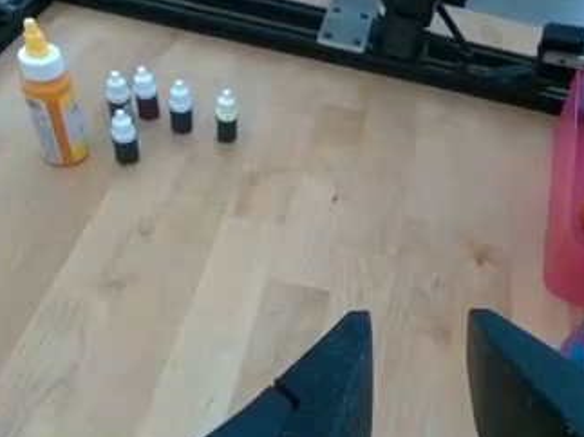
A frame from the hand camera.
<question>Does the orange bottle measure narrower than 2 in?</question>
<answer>Yes.</answer>
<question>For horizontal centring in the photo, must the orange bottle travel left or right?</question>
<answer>Right.</answer>
